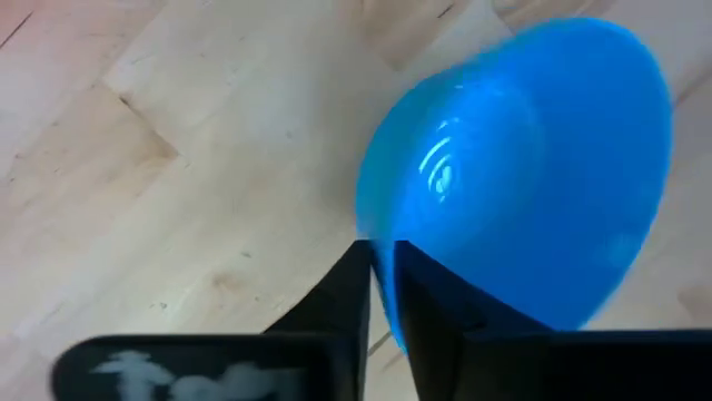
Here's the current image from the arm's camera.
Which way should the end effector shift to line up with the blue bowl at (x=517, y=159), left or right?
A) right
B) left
A)
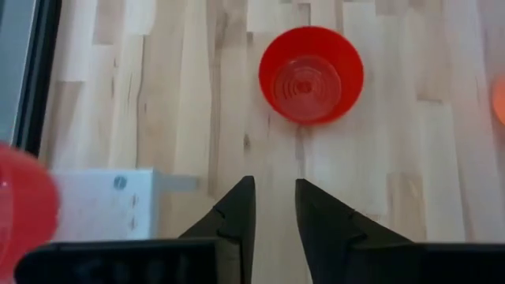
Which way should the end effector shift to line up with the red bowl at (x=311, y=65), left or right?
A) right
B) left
A)
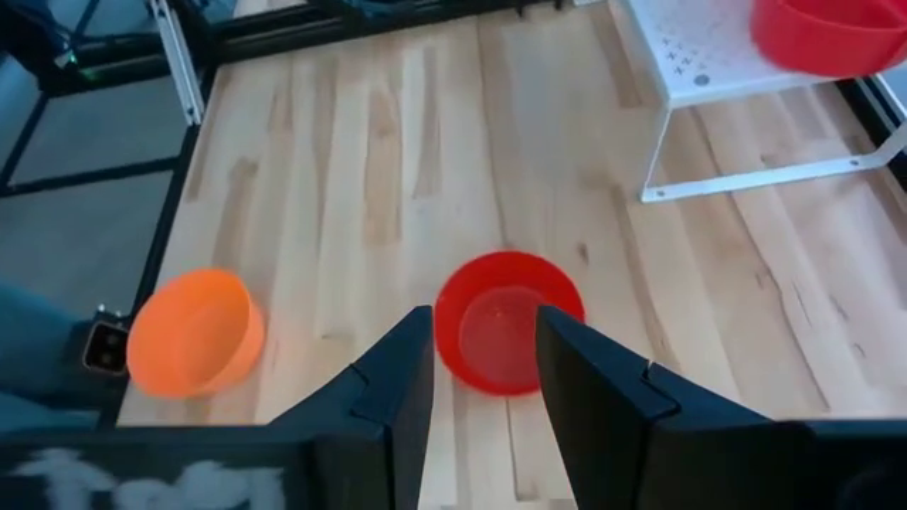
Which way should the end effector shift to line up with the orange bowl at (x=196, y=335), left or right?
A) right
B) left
B)
